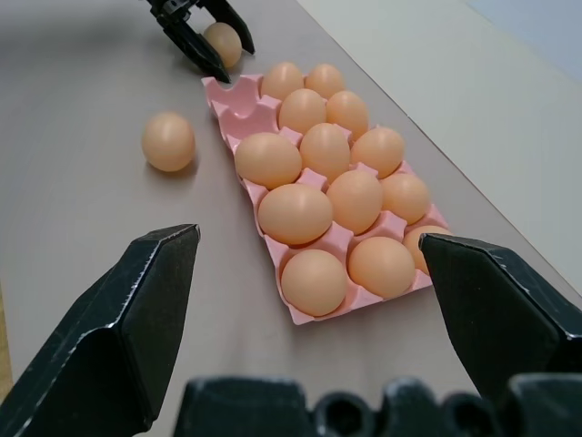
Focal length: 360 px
(1) Do you think the spot at 255,167 or the spot at 365,124 is closer to the camera?
Solution: The spot at 255,167
(2) Could you work out the distance between the spot at 326,36 and the spot at 216,70? I need it in cm.
Solution: 21.9 cm
(3) Range to the spot at 326,36? I need it in cm.
Solution: 49.9 cm
(4) What distance is the spot at 278,256 from the camera at? I need it in cm.
Solution: 21.7 cm
(5) What's the range from the camera to the spot at 216,70? I need it in cm.
Solution: 35.4 cm
(6) Report the depth value at the spot at 172,143. I need it in cm.
Solution: 25.8 cm
(7) How far is the spot at 278,256 located from the spot at 172,143? I need it in cm.
Solution: 11.7 cm
(8) Please tell me the depth of the spot at 525,247 as seen from the camera. I need it in cm.
Solution: 31.3 cm
